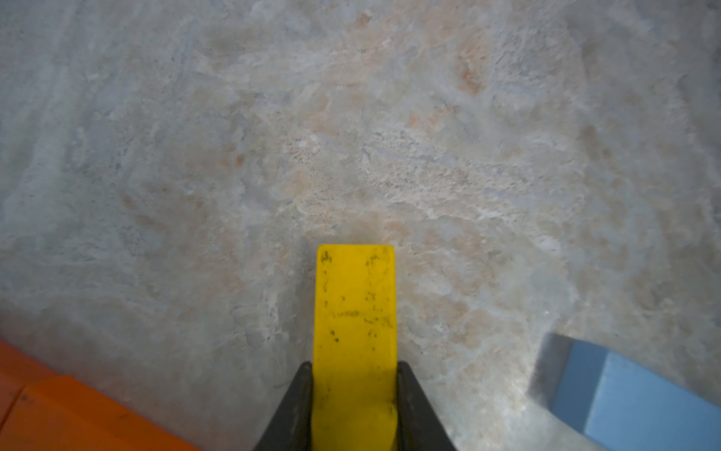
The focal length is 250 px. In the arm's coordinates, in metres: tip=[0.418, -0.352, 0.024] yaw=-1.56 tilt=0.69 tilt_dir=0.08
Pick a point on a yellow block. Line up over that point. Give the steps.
Yellow block: at (355, 304)
Where the gripper would land: (355, 372)
Gap right in the picture ≈ 0.000 m
Gap up in the picture ≈ 0.024 m
Picture right, in the arm's axes = (cos(yaw), sin(yaw)) = (cos(-1.56), sin(-1.56)) = (0.011, -1.000)
Picture up, in the arm's axes = (-sin(yaw), cos(yaw)) = (1.000, 0.011)
Move = gap right × picture right + gap up × picture up = 0.000 × (0.011, -1.000) + 0.024 × (1.000, 0.011) = (0.024, 0.000) m
Target = tip + move = (0.418, -0.352) + (0.024, 0.000) = (0.442, -0.352) m
Distance to move = √(0.024² + 0.000²) = 0.024 m
Already lined up (within 0.02 m)? 0.024 ≥ 0.02, so no
